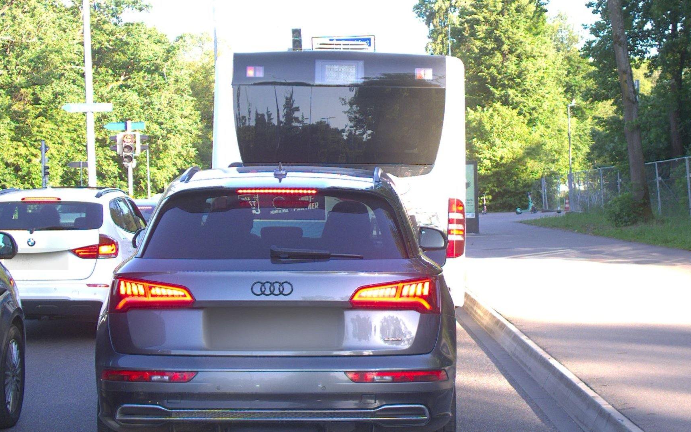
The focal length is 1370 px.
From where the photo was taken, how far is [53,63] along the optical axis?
69.3 meters

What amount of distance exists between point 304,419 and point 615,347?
18.8ft

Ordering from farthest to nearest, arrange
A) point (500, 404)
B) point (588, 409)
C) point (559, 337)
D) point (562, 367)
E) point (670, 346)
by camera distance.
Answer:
point (559, 337) > point (670, 346) > point (562, 367) > point (500, 404) > point (588, 409)

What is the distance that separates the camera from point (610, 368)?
10.3m

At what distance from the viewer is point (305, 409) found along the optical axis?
650cm

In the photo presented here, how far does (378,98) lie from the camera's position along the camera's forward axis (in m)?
13.3

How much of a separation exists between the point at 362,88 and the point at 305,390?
7.11 metres

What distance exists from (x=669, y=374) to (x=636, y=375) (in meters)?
0.25

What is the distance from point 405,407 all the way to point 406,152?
6939mm

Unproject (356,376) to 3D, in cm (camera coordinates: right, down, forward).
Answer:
(5, 76, 654)

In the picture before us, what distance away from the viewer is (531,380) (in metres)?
11.0

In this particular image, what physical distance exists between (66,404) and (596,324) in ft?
19.3

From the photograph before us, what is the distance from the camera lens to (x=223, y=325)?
249 inches

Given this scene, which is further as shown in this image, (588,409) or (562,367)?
(562,367)

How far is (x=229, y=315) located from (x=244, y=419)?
49cm

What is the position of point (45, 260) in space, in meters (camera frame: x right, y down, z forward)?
(-2.88, 0.42, 13.20)

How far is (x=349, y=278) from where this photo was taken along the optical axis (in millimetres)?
6697

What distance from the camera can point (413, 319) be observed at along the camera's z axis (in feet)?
21.8

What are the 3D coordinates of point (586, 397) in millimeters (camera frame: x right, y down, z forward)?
(1661, 1244, 9449)

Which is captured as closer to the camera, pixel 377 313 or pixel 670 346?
pixel 377 313

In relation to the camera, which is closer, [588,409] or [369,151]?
[588,409]

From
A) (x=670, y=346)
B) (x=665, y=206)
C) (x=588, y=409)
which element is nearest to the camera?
(x=588, y=409)

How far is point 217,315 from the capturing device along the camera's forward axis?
6555 millimetres
